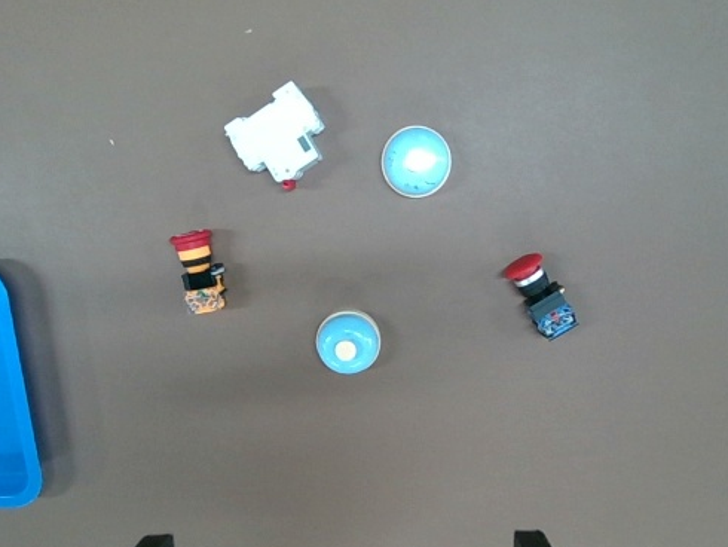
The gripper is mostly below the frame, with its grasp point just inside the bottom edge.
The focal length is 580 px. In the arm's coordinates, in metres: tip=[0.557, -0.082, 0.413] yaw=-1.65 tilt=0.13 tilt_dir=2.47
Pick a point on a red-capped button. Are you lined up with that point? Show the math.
Red-capped button: at (525, 265)
Going straight down, the gripper lands at: (396, 301)
Offset right in the image ≈ 0.119 m
Offset up in the image ≈ 0.039 m
Image right, in the arm's axes = (cos(yaw), sin(yaw)) = (cos(-1.65), sin(-1.65)) = (-0.079, -0.997)
Image up, in the arm's axes = (-sin(yaw), cos(yaw)) = (0.997, -0.079)
Move = offset right * image right + offset up * image up = 0.119 * (-0.079, -0.997) + 0.039 * (0.997, -0.079) = (0.029, -0.122) m
Target = tip + move = (0.557, -0.082) + (0.029, -0.122) = (0.586, -0.204) m
Distance to move = sqrt(0.029^2 + (-0.122)^2) = 0.125 m
Lined up (within 0.02 m)? 0.125 >= 0.02, so no
